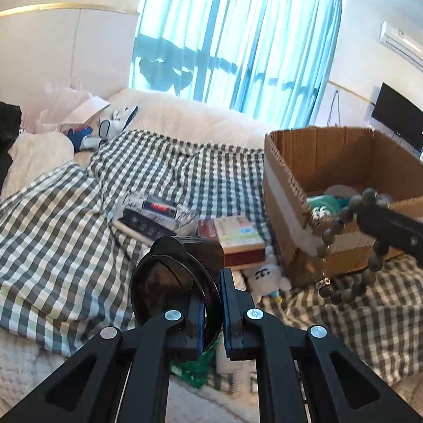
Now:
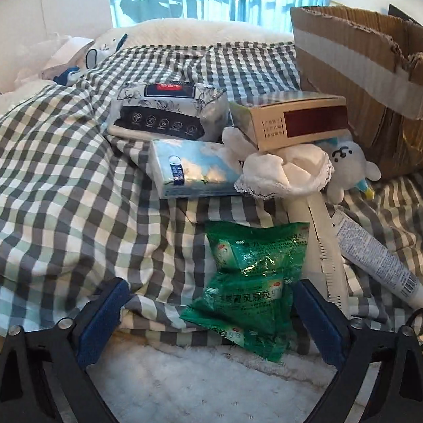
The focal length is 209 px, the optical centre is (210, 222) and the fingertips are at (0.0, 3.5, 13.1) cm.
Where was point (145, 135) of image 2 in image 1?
[138, 235]
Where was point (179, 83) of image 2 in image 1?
[166, 204]
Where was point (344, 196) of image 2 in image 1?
[262, 299]
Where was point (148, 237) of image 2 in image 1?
[133, 309]
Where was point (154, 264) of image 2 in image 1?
[135, 324]
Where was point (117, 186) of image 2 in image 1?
[118, 272]
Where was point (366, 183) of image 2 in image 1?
[278, 292]
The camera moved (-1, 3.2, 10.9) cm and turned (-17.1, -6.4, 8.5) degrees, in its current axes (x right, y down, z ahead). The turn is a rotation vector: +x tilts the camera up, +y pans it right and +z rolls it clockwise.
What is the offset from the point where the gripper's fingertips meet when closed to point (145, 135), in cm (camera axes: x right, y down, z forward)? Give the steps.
Match in image 1: (138, 235)
Lens distortion: too large to triangulate
Depth ≈ 19.1 cm
Right of the camera ≈ -6.6 cm
Down from the camera ≈ -8.8 cm
From the fingertips = (right, down, depth) - fingertips = (-6.6, -8.8, 19.1) - (0.0, 3.5, 13.1) = (-6.6, -12.3, 6.0) cm
Between the fingers? no
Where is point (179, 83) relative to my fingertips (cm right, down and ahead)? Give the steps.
Match in image 1: (166, 204)
Lens distortion: too large to triangulate
Depth ≈ 17.3 cm
Right of the camera ≈ -3.1 cm
Down from the camera ≈ -13.9 cm
From the fingertips = (right, down, depth) - fingertips = (-3.1, -13.9, 17.3) - (0.0, 3.5, 13.1) = (-3.1, -17.4, 4.2) cm
Between the fingers? no
